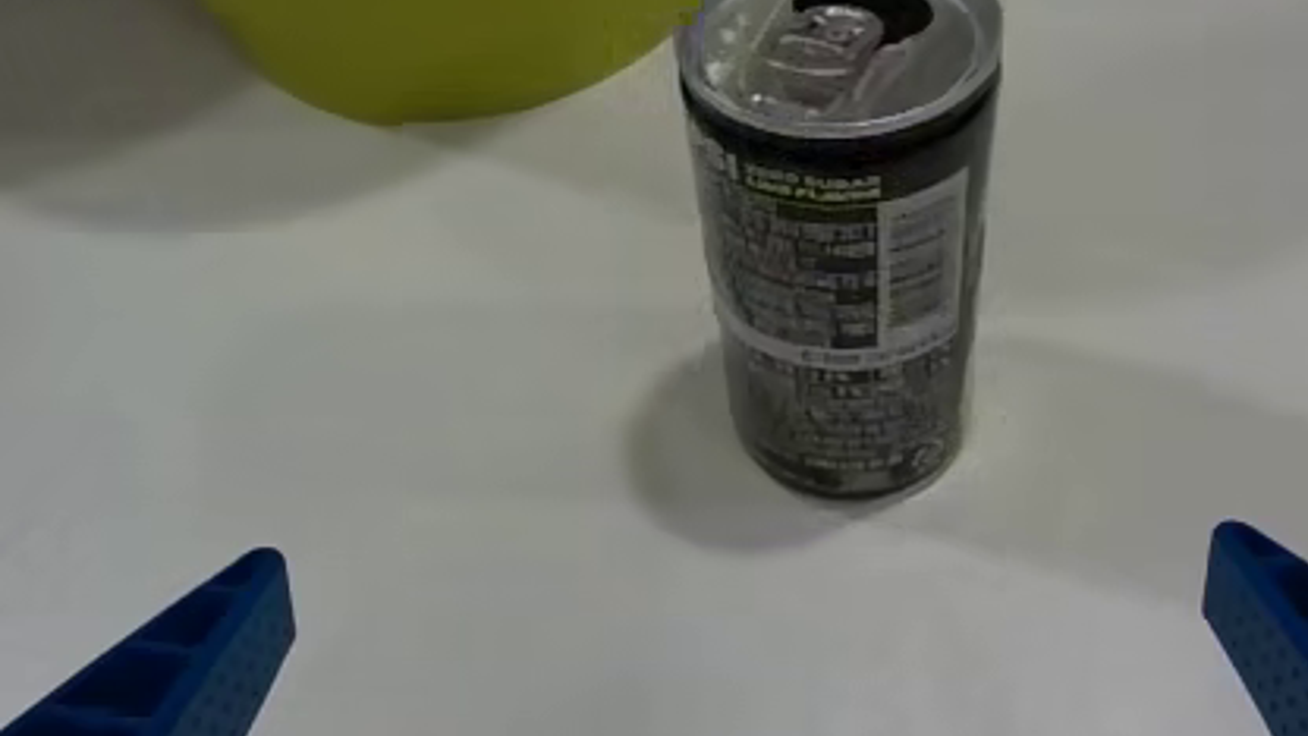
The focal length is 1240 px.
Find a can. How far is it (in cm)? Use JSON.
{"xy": [841, 133], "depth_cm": 18.1}
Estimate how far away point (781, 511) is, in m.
0.253
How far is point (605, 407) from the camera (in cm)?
27.6
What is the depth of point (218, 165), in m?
0.344
